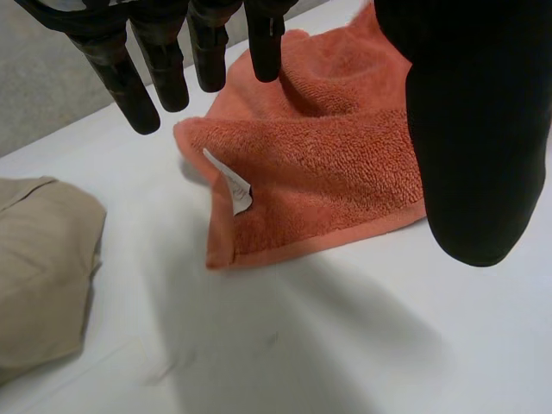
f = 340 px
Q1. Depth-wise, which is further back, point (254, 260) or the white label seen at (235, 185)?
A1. The white label seen at (235, 185)

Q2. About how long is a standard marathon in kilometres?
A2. About 42 kilometres

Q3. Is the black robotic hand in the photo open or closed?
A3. The hand is open, with its fingers spread apart from its thumb.

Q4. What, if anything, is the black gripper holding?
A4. It doesn't appear to be holding anything.

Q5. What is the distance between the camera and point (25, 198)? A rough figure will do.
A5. 0.28 m

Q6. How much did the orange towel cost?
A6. I can't tell the towel's price from the photo.

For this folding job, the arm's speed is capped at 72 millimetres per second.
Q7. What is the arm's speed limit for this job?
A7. 72 millimetres per second

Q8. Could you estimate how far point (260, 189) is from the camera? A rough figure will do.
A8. 0.25 m

